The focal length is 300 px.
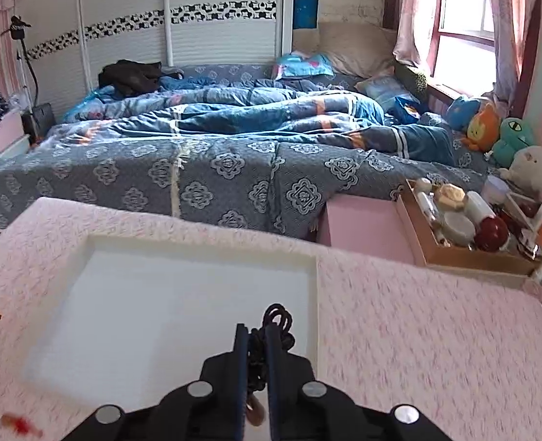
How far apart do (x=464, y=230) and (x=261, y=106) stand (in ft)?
3.361

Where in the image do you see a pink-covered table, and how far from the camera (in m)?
(424,346), 0.303 m

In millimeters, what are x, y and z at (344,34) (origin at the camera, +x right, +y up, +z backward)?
(608, 1516, -2037)

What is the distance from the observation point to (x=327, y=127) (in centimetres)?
119.4

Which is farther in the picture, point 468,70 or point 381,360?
point 468,70

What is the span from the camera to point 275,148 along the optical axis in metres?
0.794

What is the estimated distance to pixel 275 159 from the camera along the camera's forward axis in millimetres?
728

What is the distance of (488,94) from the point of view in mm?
1019

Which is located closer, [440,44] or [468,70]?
[468,70]

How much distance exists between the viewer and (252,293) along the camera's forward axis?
0.358 metres

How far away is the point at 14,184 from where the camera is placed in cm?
75.8

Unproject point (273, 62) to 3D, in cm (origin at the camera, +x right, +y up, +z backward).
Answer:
(3.5, 132.9, -226.9)

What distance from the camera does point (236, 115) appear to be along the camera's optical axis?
4.134 ft

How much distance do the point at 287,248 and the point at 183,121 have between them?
1.100m

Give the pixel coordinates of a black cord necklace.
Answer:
[276,318]

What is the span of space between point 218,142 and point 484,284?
70.3 centimetres

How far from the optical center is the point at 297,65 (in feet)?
6.585

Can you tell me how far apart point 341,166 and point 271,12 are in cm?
208.2

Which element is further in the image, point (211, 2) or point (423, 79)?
point (211, 2)
